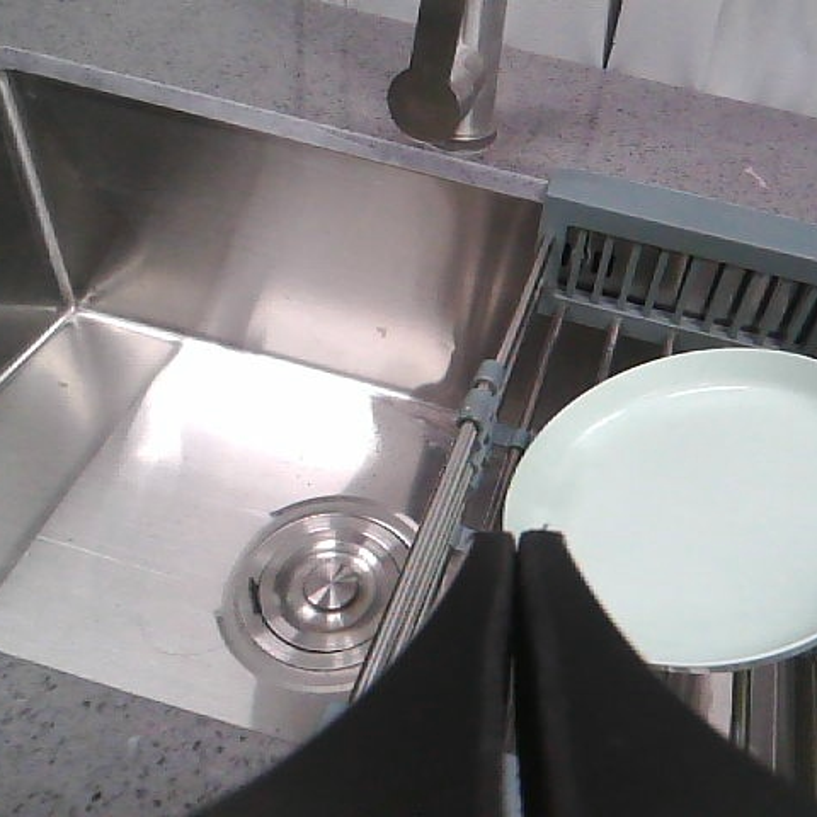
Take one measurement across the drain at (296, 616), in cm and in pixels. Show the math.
Actual size ≈ 12.9 cm
Edges: (269, 682), (347, 497)
Apparent size = √((347 − 269)² + (682 − 497)²) = 201 px
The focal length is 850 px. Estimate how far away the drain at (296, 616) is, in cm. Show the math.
Distance = focal length × actual size ÷ apparent size = 850 × 12.9 ÷ 201 = 54.6 cm
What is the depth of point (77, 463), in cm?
56.9
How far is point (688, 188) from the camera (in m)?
0.52
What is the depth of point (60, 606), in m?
0.50
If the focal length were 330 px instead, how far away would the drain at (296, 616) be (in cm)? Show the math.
Distance = focal length × actual size ÷ apparent size = 330 × 12.9 ÷ 201 = 21.2 cm
